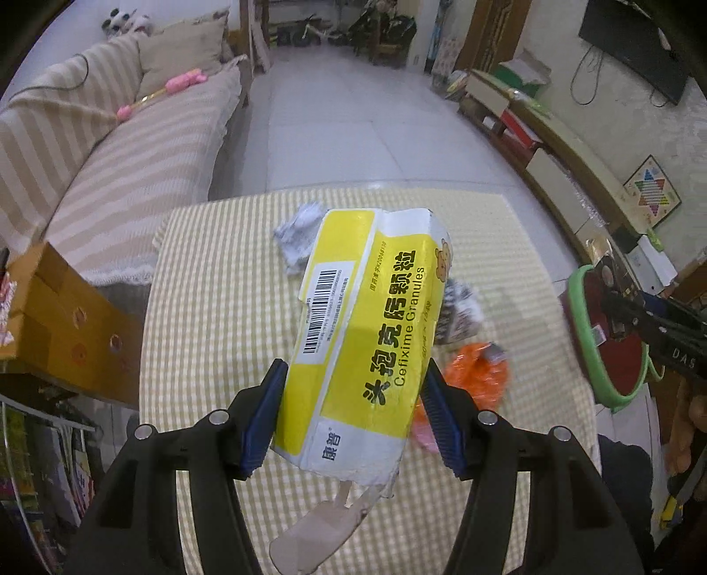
[request] Can I get the width of the yellow cardboard medicine box at [371, 290], in cm? Roughly is fine.
[reply] 5
